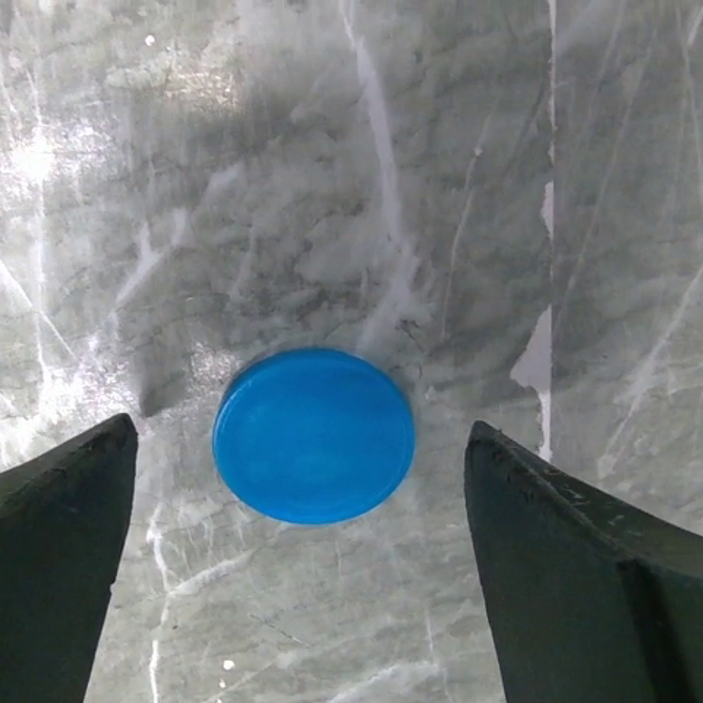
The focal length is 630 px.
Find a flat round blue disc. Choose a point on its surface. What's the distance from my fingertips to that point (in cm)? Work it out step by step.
Where the fingertips would meet: pixel (300, 429), depth: about 14.9 cm
Flat round blue disc: pixel (314, 435), depth: about 15.7 cm
Ahead = object depth - fingertip depth = 15.7 - 14.9 = 0.8 cm
Right of the fingertips: about 0.3 cm
Down from the fingertips: about 0.2 cm
Straight-line distance = sqrt(ahead^2 + right^2 + down^2) = sqrt(0.8^2 + 0.3^2 + 0.2^2) = 0.9 cm
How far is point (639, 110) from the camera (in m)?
0.127
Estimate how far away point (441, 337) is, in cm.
15.0
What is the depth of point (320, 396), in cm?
15.2
